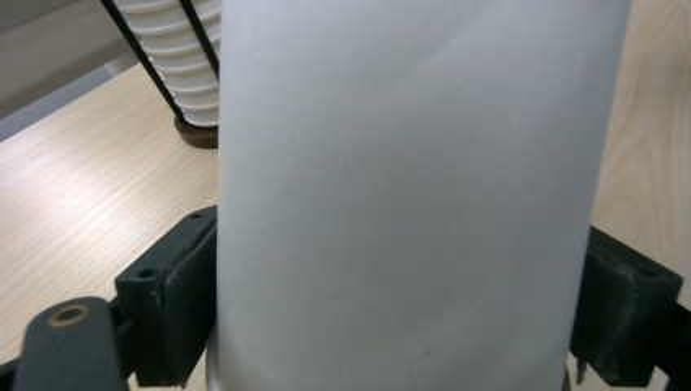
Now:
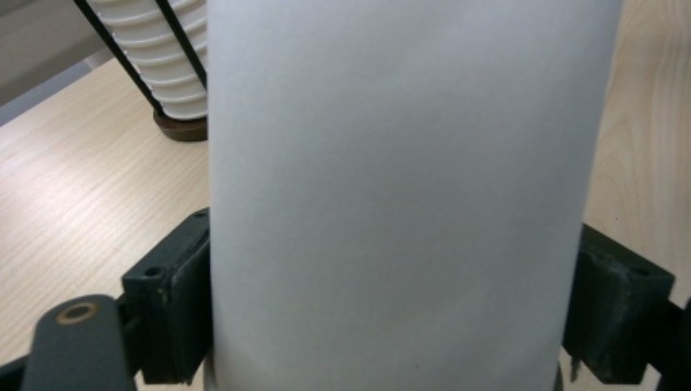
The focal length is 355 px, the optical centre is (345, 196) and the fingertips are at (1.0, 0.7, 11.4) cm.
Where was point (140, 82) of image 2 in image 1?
[164, 88]
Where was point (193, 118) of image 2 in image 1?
[213, 125]
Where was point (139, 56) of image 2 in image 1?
[165, 64]
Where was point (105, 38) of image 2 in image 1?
[133, 46]
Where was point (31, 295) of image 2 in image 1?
[51, 293]
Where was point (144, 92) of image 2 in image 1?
[166, 98]
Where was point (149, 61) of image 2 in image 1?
[174, 69]
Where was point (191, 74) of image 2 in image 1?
[214, 82]
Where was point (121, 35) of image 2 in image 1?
[149, 43]
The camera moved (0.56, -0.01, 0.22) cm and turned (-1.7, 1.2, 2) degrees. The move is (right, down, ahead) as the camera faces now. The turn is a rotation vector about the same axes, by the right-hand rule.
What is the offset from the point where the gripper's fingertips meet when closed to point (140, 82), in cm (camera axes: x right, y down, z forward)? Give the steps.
In image 1: (164, 88)
Lens distortion: small
Corrected for the turn = (164, 88) rotated by (1.7, -1.2, -2) degrees = (149, 82)
Disparity in x = 149 - 140 = 9 px, too small to triangulate
Depth by eye ≈ 26.4 cm
Right of the camera ≈ -15.4 cm
Down from the camera ≈ -8.6 cm
From the fingertips = (right, down, depth) - fingertips = (-15.4, -8.6, 26.4) - (1.0, 0.7, 11.4) = (-16.4, -9.3, 15.0) cm
Between the fingers? no
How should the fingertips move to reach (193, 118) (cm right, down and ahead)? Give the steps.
In image 1: (213, 125)
Lens distortion: small
Corrected for the turn = (213, 125) rotated by (1.7, -1.2, -2) degrees = (201, 118)
Disparity in x = 201 - 193 = 8 px, too small to triangulate
Depth by eye ≈ 27.0 cm
Right of the camera ≈ -11.7 cm
Down from the camera ≈ -6.0 cm
From the fingertips = (right, down, depth) - fingertips = (-11.7, -6.0, 27.0) - (1.0, 0.7, 11.4) = (-12.7, -6.7, 15.6) cm
Between the fingers? no
